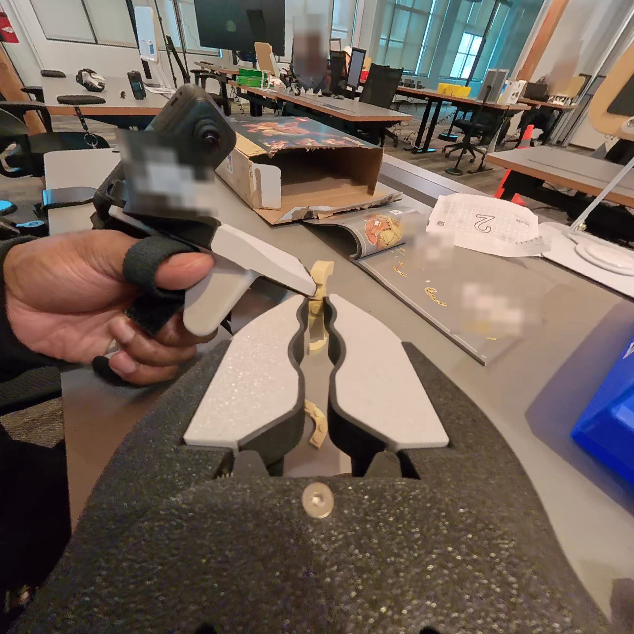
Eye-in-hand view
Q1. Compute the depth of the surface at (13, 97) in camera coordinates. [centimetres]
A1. The surface at (13, 97) lies at roughly 180.1 centimetres from the camera.

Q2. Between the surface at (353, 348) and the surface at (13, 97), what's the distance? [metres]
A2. Between the surface at (353, 348) and the surface at (13, 97), the distance is 3.070 metres.

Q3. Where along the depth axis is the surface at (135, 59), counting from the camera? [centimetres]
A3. The depth of the surface at (135, 59) is 441.2 centimetres.

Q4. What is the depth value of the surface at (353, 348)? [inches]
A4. The surface at (353, 348) sits 3.6 inches from the camera.

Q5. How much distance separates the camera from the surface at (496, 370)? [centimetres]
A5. Measured from the camera, the surface at (496, 370) is 24.0 centimetres away.

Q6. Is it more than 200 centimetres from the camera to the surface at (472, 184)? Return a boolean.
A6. True

